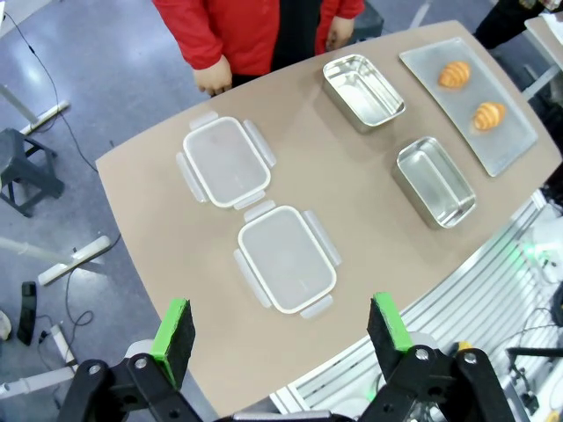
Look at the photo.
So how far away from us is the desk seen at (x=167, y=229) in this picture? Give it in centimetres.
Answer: 59.4 centimetres from the camera.
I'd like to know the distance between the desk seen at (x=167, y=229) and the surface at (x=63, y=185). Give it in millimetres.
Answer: 1332 millimetres
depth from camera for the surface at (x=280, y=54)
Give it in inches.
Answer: Roughly 29.2 inches.
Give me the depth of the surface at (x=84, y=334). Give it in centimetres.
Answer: The camera is 130.6 centimetres from the surface at (x=84, y=334).
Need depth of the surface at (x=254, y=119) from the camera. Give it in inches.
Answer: 26.4 inches or so.
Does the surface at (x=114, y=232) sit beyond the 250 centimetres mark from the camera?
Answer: No
